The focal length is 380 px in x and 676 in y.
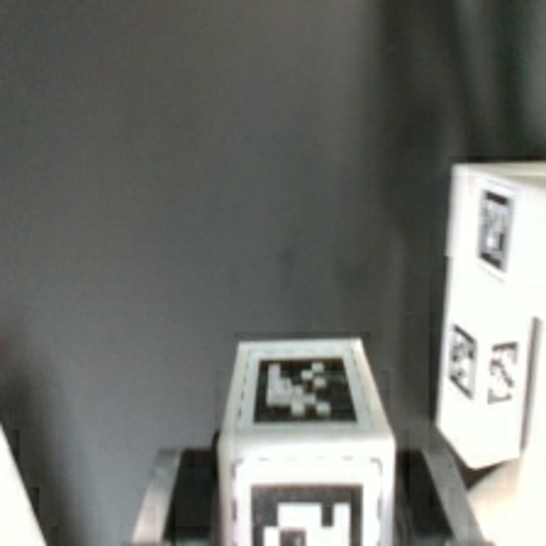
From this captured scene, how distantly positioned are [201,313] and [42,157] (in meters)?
0.090

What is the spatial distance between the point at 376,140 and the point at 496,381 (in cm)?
10.0

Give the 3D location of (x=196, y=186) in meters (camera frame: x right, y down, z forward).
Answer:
(-0.043, -0.025, 0.204)

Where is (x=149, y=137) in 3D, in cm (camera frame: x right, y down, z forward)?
(-6.5, -3.8, 19.7)

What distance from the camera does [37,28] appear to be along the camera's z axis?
0.184m

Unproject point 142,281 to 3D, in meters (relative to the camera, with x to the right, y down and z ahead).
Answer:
(-0.072, 0.004, 0.207)

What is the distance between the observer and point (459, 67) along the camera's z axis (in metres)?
0.214

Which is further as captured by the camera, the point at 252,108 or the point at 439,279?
the point at 439,279

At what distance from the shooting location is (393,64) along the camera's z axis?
0.209m

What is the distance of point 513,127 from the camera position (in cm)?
22.3

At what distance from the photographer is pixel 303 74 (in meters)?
0.203

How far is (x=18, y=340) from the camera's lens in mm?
203

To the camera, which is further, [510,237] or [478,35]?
[478,35]

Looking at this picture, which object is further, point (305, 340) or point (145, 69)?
point (305, 340)

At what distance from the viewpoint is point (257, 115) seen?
203 millimetres

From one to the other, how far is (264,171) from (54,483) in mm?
153

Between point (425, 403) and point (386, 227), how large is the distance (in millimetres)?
70

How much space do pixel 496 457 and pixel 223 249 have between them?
169 mm

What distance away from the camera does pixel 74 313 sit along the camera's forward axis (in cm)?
20.5

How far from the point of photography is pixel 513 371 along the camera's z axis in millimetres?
214

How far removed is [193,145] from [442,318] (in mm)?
156
